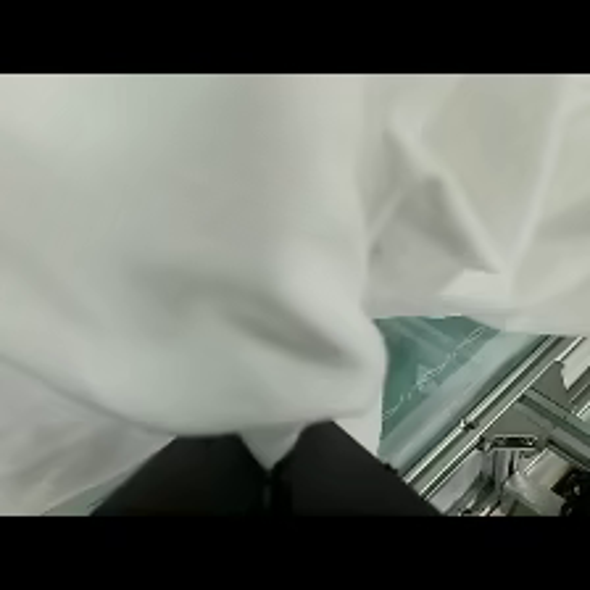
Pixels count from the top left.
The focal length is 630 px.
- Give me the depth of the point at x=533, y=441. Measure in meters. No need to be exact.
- Approximately 0.42 meters
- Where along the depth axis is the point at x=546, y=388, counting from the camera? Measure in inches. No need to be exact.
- Approximately 16 inches
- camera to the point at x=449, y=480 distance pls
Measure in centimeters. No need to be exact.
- Approximately 41 centimeters
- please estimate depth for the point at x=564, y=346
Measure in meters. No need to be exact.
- Approximately 0.41 meters
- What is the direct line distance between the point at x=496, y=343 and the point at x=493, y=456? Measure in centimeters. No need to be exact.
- Approximately 10 centimeters
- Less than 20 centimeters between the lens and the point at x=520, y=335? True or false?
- False
